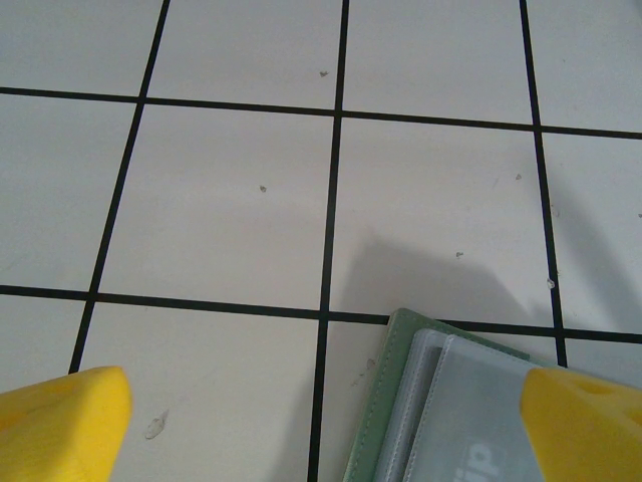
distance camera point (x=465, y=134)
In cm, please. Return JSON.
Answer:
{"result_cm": 19.5}
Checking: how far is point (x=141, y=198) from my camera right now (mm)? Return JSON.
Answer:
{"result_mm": 183}
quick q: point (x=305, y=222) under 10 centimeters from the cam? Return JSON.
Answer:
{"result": false}
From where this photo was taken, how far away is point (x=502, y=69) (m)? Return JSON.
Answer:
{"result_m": 0.208}
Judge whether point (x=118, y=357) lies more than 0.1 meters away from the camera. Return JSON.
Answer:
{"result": true}
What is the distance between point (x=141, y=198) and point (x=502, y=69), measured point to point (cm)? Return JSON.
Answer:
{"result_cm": 19.4}
